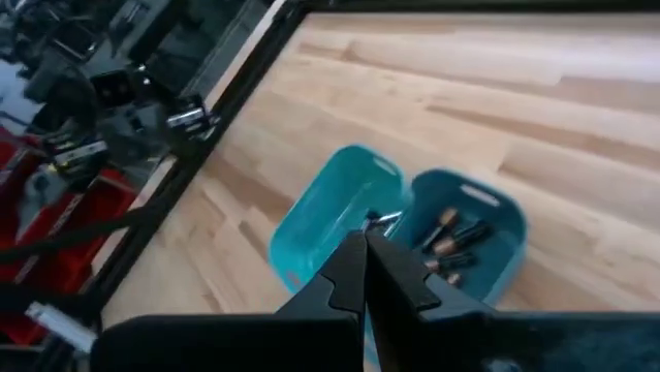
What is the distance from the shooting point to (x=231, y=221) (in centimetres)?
52.7

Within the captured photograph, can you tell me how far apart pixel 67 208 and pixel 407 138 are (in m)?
2.37

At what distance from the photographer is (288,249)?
366 mm

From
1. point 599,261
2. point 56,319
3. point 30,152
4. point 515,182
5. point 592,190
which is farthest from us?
point 30,152

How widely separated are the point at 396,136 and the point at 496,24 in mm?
173

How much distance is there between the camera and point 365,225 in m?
0.36

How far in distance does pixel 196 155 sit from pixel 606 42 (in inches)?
24.96

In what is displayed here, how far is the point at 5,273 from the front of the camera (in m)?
0.55

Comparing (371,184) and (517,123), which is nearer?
(517,123)

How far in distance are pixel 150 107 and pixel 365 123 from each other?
0.27m

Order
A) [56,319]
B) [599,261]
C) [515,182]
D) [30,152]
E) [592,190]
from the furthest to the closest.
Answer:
1. [30,152]
2. [56,319]
3. [515,182]
4. [592,190]
5. [599,261]

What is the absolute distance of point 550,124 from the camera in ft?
0.98

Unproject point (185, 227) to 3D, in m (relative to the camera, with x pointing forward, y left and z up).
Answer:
(0.604, 0.259, -0.075)

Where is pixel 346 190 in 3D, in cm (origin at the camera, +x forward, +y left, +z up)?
(38.1, -1.9, -0.5)

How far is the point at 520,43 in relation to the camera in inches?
13.97

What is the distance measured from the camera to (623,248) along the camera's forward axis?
0.764 feet

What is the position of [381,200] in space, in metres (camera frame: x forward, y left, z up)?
(0.370, -0.057, -0.017)

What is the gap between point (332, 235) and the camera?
388mm

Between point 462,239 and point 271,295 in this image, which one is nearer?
point 462,239

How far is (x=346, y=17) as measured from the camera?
58.9cm

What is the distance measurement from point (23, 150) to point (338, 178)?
7.413ft

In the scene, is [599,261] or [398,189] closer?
[599,261]

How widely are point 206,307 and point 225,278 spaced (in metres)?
0.05
